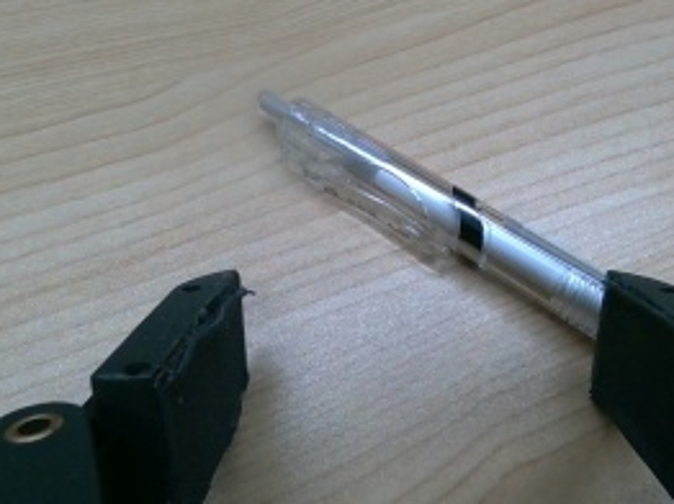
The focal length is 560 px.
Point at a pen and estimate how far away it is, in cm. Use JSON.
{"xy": [425, 207], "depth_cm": 11.6}
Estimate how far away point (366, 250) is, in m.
0.12
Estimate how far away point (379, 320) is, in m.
0.11
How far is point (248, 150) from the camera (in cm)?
13.6
